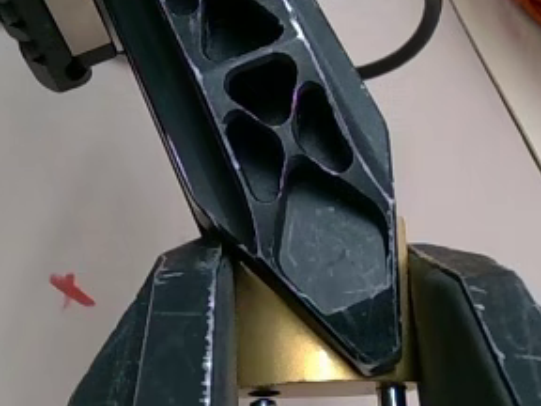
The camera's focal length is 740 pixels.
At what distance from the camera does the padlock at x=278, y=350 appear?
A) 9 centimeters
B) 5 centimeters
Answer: A
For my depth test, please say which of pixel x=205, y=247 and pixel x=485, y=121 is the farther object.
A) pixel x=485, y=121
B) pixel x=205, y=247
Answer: A
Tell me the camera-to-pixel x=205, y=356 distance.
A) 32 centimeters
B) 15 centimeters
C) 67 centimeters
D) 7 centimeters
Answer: D
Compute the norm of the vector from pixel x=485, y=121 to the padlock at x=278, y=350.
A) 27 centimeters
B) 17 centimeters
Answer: A
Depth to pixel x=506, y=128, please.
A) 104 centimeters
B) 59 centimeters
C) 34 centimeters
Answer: C
